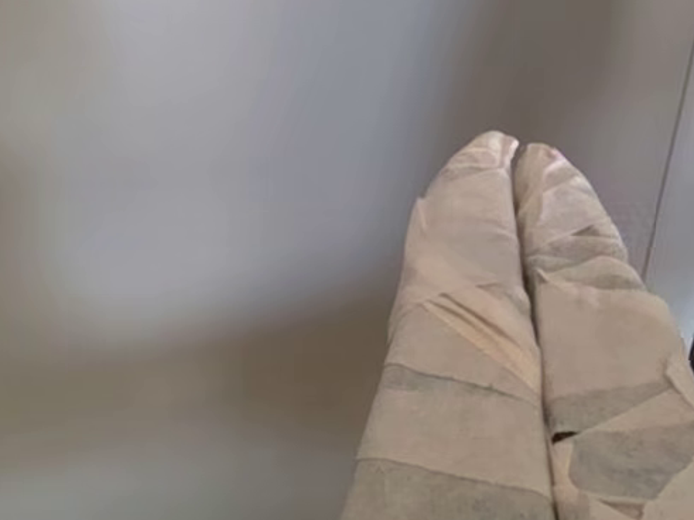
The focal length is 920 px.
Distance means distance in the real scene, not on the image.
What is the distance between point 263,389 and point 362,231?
15.1 cm

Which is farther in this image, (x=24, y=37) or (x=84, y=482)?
(x=84, y=482)

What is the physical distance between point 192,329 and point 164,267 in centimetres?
5.7

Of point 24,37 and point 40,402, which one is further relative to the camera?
point 40,402

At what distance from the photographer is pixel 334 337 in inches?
23.86

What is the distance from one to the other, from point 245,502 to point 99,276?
29.0 centimetres

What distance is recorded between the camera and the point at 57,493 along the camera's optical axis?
637 mm

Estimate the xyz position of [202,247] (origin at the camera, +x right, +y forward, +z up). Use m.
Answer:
(-0.078, 0.511, 0.008)

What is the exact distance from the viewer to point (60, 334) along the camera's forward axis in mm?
525

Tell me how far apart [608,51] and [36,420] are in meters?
0.40

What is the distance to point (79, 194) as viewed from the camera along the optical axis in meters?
0.46

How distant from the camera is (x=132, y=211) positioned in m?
0.48

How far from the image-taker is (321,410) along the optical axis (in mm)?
663

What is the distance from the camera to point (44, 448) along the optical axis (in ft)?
1.95

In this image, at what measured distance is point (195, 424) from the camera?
0.62 metres

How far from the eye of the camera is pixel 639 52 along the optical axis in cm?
49.9

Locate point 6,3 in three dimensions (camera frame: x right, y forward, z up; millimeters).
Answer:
(-137, 378, 104)

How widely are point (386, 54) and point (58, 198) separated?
17.5 cm

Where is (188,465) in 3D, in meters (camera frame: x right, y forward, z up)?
(-0.110, 0.660, -0.143)

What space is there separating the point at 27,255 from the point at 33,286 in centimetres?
2.2
